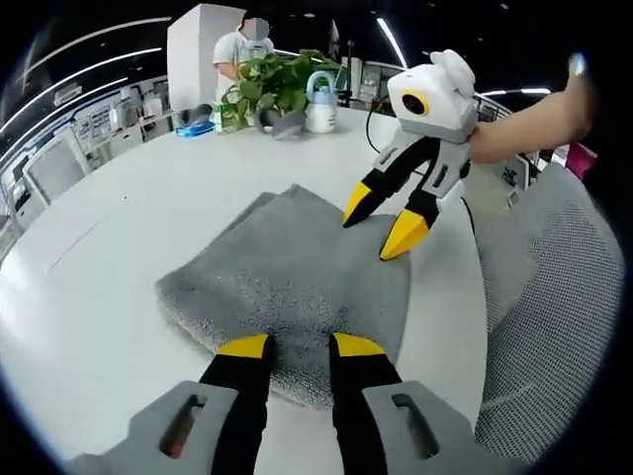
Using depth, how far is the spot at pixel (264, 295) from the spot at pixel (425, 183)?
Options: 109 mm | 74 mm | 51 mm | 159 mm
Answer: 159 mm
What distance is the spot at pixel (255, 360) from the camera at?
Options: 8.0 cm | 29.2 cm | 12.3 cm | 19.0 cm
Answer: 8.0 cm
